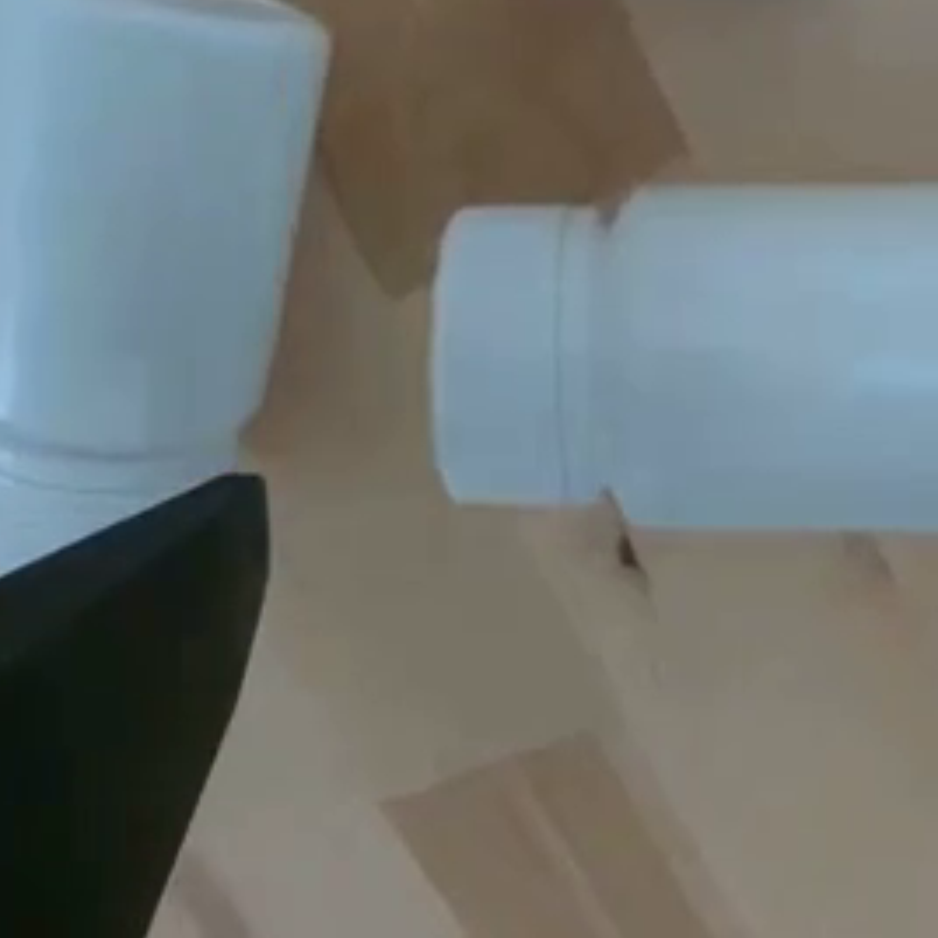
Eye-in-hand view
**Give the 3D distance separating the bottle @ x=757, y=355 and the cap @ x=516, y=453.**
2.8cm.

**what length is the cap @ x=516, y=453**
3.4cm.

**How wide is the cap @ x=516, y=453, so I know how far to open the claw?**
1.7cm.

